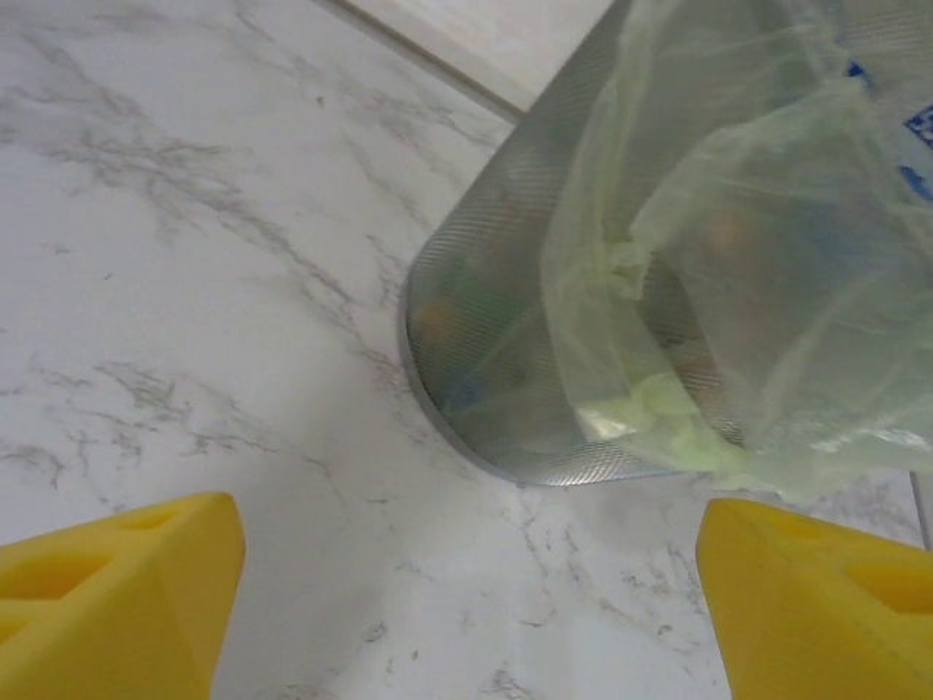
- How far are you from the bin near 481,336? Measure from the fingertips.
- 8.2 inches.
